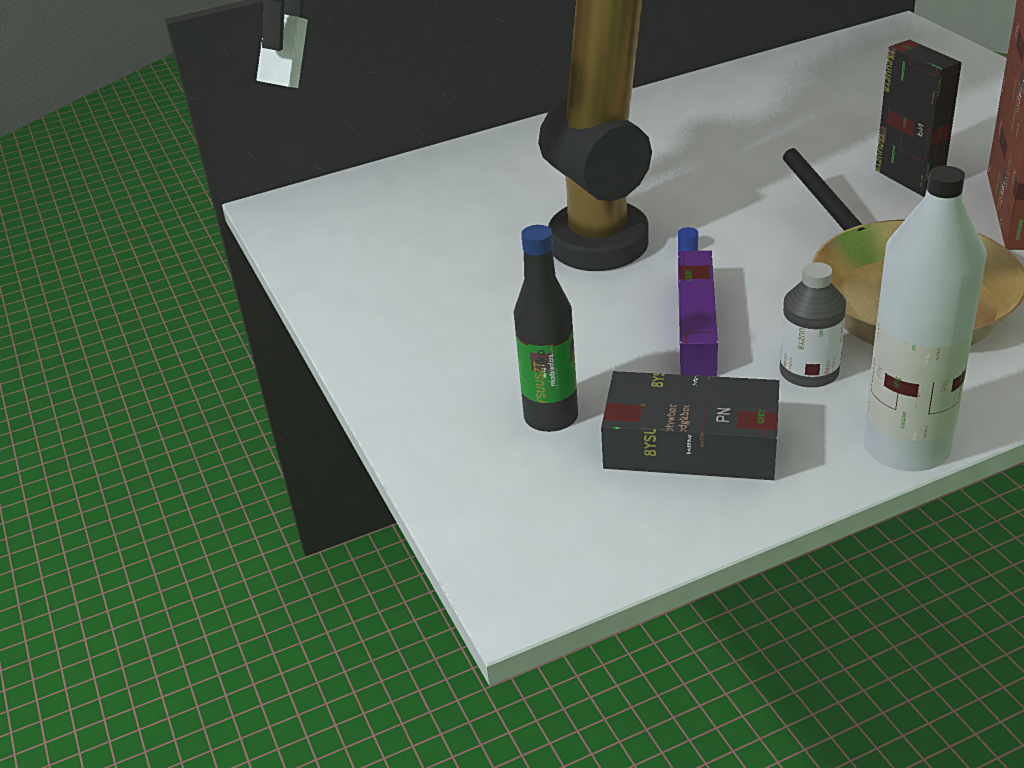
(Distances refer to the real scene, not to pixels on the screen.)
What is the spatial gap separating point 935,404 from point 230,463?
159.0 centimetres

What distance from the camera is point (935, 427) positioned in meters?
1.221

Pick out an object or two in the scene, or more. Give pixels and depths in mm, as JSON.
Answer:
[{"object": "bottle", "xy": [924, 329], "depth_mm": 1150}, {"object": "cylinder", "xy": [688, 239], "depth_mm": 1590}]

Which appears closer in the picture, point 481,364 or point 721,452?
point 721,452

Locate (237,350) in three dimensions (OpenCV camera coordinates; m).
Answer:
(-0.605, -0.074, 2.764)

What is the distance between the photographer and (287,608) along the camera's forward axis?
214.9 cm

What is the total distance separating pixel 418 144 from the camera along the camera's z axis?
6.196ft

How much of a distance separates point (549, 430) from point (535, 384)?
63mm

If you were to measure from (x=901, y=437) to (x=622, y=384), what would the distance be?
0.930 feet

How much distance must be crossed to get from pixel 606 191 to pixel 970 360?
1.524 feet

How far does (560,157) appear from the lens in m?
1.530

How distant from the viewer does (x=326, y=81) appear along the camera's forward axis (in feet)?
5.813

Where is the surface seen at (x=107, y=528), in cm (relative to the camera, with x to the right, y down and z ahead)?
(-75.6, 27.0, 234.4)

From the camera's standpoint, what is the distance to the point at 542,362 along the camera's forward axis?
1.291 metres

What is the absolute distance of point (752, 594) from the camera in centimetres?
208.9

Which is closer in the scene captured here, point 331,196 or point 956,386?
point 956,386

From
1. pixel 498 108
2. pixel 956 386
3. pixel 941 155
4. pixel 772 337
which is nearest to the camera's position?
pixel 956 386

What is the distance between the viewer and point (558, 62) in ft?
6.280
